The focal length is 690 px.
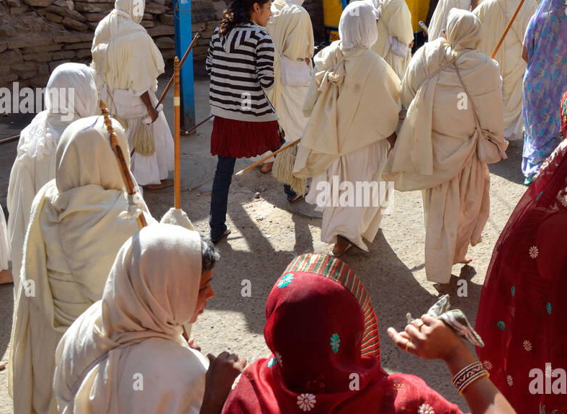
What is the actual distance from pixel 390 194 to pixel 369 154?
3.14ft

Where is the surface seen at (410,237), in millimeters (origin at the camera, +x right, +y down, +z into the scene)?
(1034, 247, 5527)

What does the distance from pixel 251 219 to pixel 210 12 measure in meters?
6.08

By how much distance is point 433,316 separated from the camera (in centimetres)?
178

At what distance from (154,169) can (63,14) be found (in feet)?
14.8

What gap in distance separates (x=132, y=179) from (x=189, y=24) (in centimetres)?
509

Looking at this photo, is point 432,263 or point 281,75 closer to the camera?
point 432,263

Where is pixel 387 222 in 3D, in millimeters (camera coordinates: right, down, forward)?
(893, 129, 5808)

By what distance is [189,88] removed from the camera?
7874mm

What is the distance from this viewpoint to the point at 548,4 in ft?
20.1

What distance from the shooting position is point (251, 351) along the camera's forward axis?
415cm

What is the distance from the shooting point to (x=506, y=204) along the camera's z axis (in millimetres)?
6042

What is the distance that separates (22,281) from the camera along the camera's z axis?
2821 mm

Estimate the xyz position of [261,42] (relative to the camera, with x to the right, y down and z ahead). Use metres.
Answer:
(-0.16, -1.25, 5.29)

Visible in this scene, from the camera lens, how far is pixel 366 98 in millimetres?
4762

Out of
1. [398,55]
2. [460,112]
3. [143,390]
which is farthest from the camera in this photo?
[398,55]

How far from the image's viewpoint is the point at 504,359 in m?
2.68

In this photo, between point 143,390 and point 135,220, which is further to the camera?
point 135,220

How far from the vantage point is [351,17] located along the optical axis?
4645 mm

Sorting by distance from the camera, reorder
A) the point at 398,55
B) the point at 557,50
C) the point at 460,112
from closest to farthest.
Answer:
1. the point at 460,112
2. the point at 557,50
3. the point at 398,55

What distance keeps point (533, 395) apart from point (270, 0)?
3.99 m

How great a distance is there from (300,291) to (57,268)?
1521 mm

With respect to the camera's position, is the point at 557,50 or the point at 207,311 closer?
the point at 207,311
